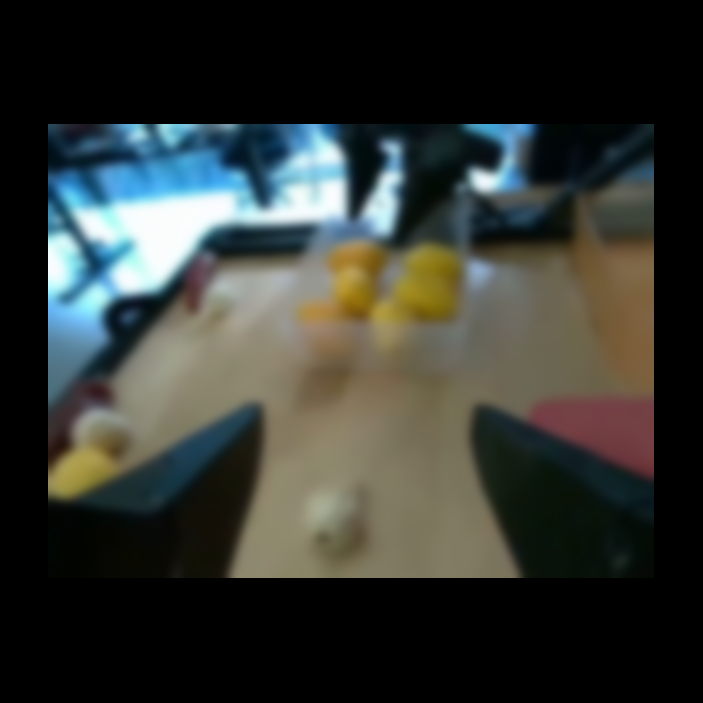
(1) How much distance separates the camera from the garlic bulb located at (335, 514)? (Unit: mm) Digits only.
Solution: 269
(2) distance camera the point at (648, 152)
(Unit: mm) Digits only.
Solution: 465
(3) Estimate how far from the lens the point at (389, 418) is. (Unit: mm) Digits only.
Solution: 367
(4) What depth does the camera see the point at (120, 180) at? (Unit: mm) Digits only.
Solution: 3446
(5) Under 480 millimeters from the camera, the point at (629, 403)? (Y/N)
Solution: Y
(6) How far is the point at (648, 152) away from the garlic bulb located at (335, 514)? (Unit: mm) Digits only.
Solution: 505
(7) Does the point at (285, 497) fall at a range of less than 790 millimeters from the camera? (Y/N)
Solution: Y
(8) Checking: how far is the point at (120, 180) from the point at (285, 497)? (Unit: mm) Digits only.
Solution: 4028
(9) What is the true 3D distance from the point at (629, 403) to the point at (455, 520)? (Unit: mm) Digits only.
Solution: 137
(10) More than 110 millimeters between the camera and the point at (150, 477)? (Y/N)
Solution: N
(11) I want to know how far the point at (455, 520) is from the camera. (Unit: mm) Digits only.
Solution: 292
